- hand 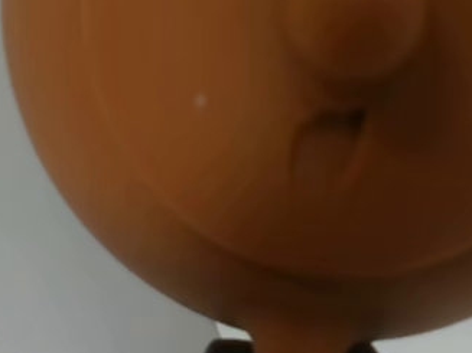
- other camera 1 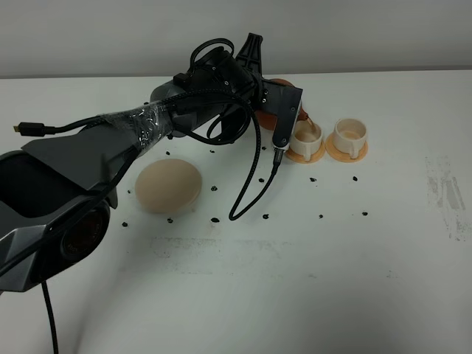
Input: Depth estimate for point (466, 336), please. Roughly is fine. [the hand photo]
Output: approx. 22 cm
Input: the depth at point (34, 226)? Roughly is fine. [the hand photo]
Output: approx. 35 cm
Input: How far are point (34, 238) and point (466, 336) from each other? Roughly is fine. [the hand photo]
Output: approx. 19 cm
